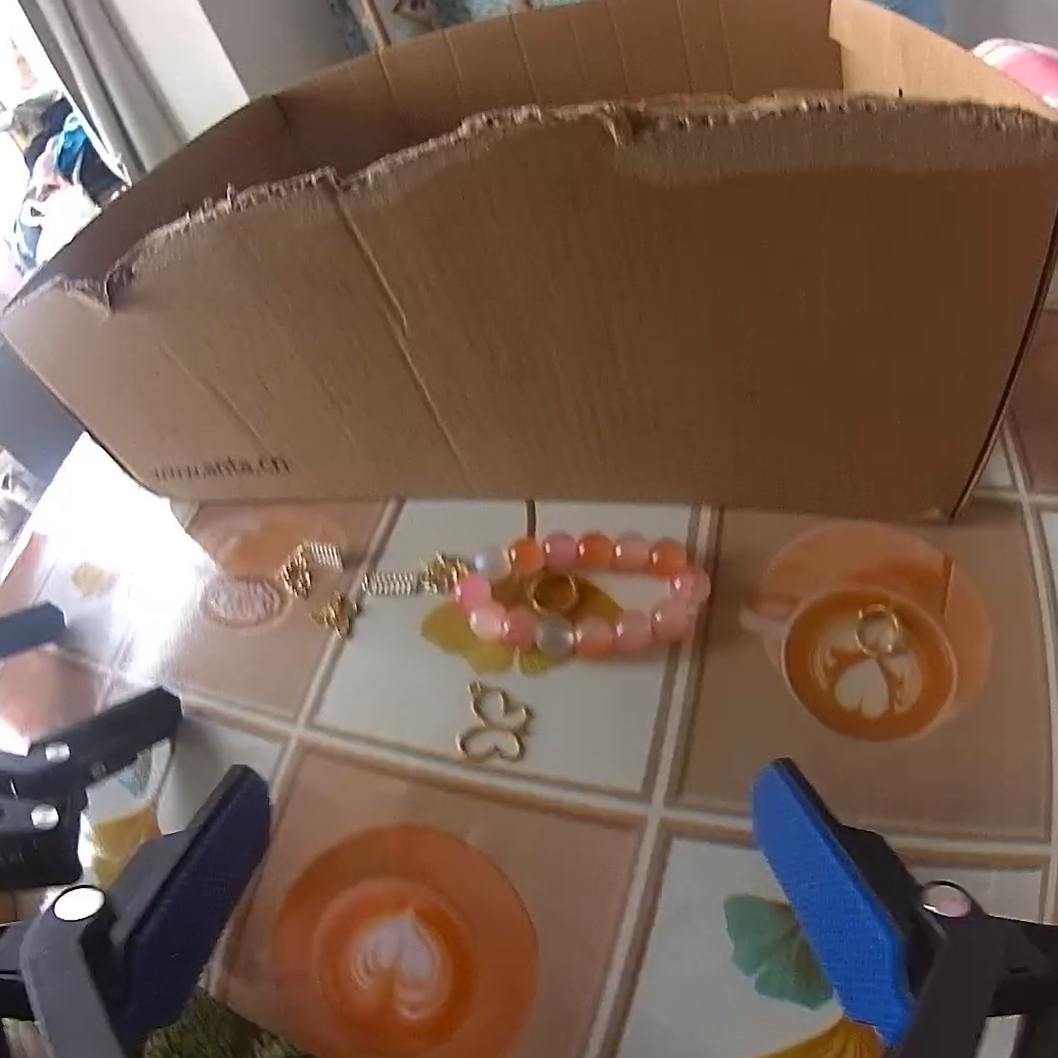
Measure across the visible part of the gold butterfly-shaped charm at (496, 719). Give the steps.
Physical size ~ 2.4 cm
Edge pixels: (486, 761), (504, 691)
Apparent size = sqrt((504 - 486)**2 + (761 - 691)**2) = 72 px
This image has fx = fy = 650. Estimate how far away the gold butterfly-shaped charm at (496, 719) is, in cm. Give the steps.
Distance from the camera = focal length * physical size / apparent size = 650 * 2.4 / 72 = 21.7 cm
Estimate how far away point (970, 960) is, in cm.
6.2
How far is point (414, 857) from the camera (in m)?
0.198
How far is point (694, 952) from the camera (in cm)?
16.2
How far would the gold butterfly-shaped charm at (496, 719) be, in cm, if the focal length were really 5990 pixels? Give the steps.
Distance from the camera = focal length * physical size / apparent size = 5990 * 2.4 / 72 = 199.7 cm
